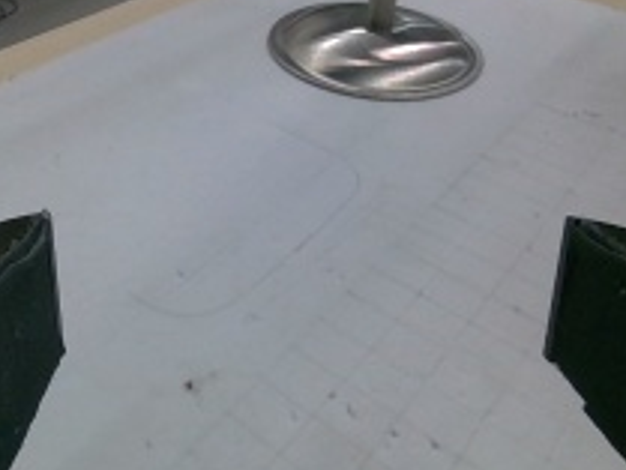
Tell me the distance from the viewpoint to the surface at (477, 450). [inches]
9.2 inches.
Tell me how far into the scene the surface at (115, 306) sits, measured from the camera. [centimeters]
26.4 centimeters.
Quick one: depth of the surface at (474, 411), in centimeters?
24.7 centimeters.
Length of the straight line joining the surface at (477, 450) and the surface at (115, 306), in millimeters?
149 millimeters.
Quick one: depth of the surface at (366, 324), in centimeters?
27.2 centimeters.
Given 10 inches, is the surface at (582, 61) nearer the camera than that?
No.
